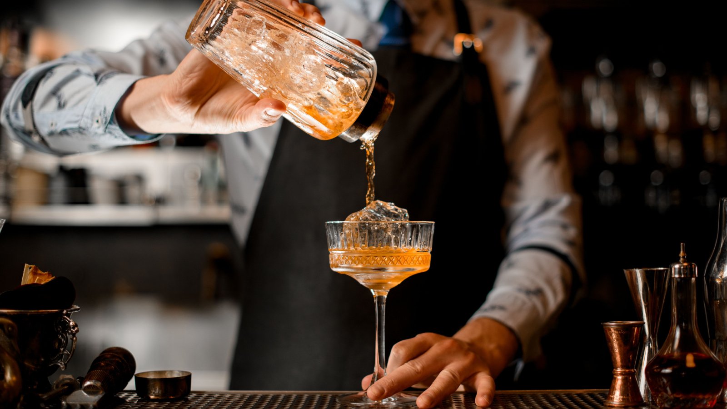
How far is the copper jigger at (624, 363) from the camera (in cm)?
83.1
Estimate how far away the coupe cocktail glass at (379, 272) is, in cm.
93.3
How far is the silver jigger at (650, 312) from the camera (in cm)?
86.8
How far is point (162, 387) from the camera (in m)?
0.909
